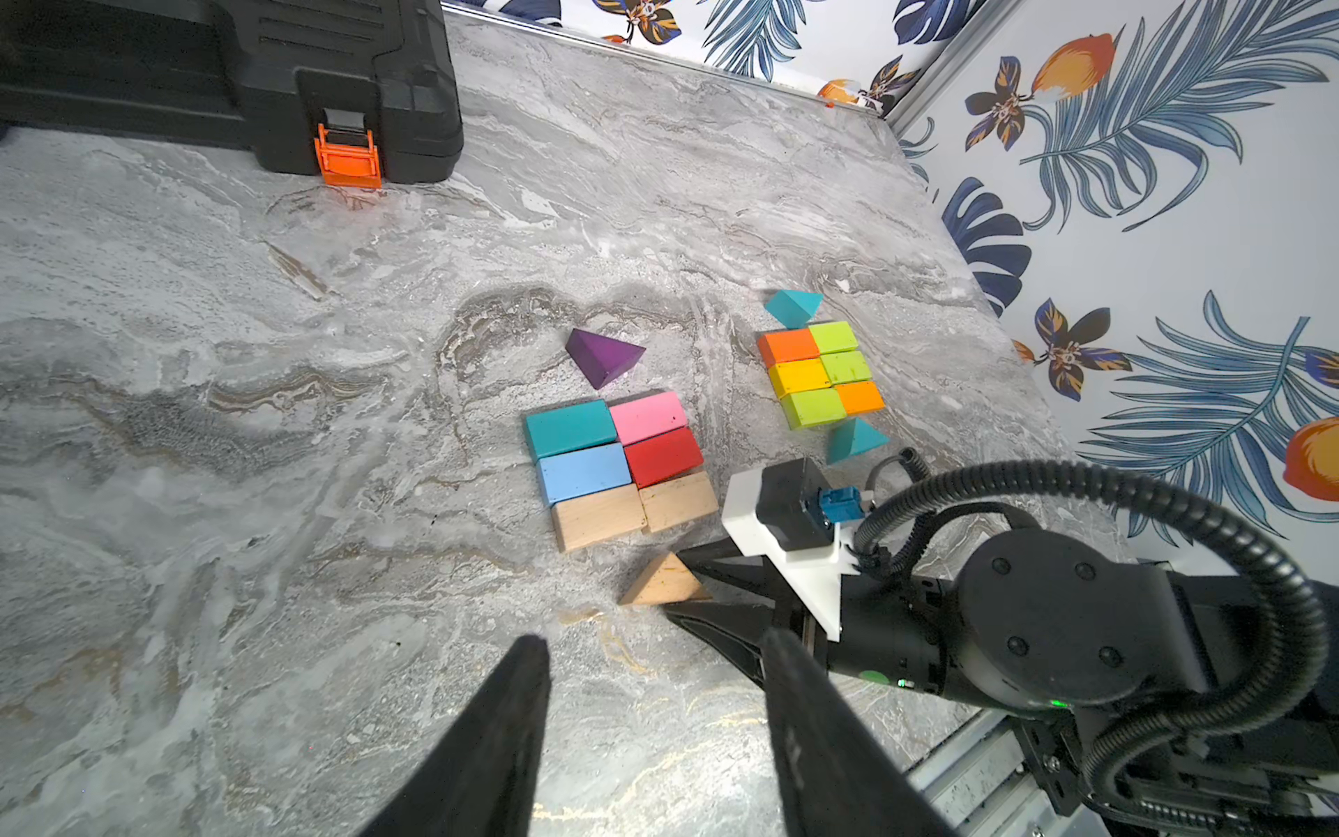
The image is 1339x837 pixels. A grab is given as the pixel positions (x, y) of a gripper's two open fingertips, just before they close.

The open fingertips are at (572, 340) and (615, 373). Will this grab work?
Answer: No

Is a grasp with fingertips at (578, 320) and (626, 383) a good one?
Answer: Yes

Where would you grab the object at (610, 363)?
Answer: [[580, 323], [623, 382]]

